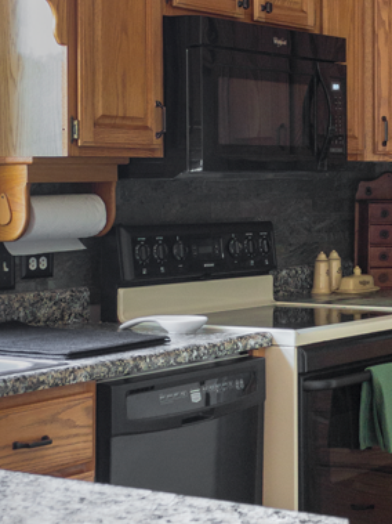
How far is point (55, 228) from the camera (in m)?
3.23
